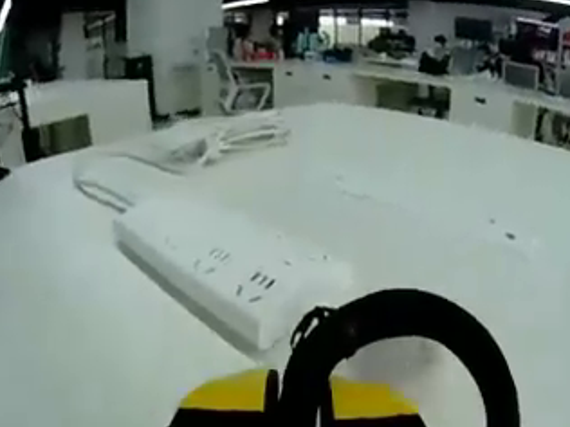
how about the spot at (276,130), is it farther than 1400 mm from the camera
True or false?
false

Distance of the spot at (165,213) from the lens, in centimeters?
32.3 cm

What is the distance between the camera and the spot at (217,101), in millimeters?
3632 mm

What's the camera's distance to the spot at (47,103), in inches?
69.5 in

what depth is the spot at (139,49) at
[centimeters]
426.1 cm

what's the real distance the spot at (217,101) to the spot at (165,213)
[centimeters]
353.6 cm

